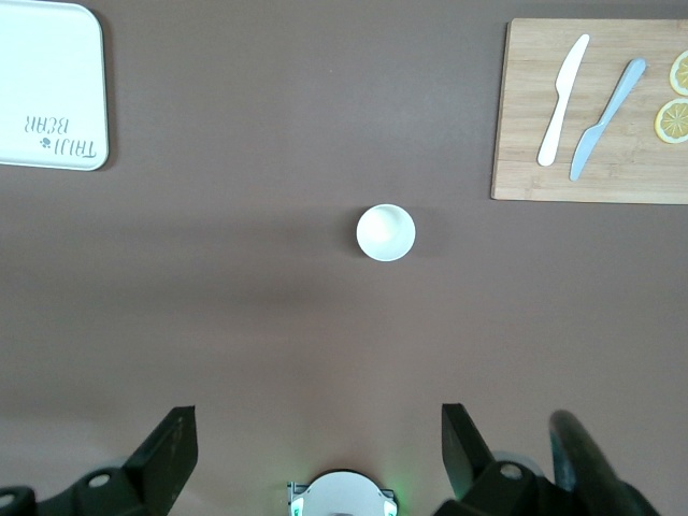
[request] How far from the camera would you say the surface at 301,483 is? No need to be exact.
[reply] 74cm.
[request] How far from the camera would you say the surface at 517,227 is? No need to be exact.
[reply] 62cm.
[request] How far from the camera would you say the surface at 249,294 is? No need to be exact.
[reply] 66cm.
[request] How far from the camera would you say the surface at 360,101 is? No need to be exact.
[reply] 59cm.
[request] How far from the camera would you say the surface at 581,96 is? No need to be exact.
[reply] 57cm.
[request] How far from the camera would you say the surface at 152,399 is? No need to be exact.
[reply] 71cm.
